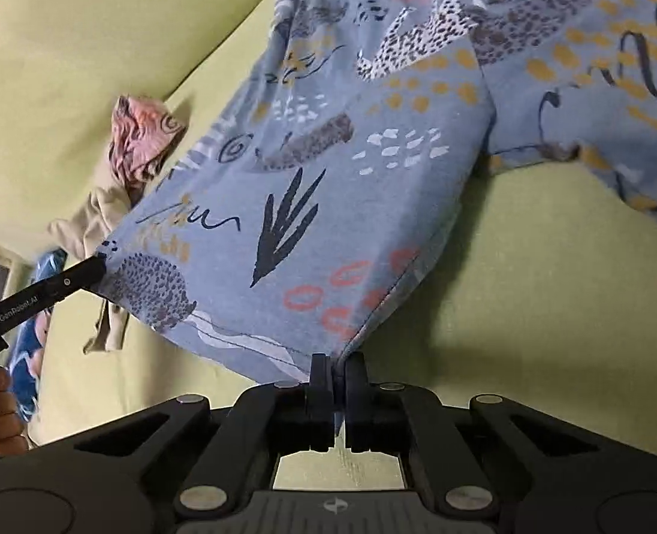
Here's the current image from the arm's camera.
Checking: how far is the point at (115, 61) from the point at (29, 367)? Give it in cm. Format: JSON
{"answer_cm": 86.2}
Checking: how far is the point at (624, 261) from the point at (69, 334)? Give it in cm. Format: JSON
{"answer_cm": 87.5}
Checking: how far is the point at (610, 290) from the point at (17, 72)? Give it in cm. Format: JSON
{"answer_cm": 90.8}
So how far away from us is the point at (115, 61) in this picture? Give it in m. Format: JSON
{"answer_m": 0.605}
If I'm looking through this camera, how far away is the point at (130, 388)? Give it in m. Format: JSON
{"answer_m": 0.431}
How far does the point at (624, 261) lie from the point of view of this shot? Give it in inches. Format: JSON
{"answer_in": 5.7}
